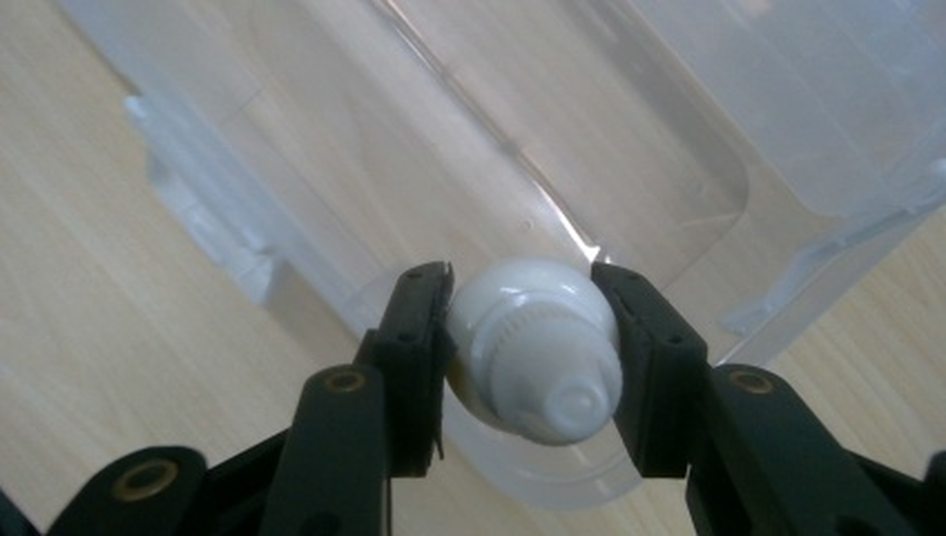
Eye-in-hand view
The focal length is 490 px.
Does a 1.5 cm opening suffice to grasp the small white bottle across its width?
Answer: No
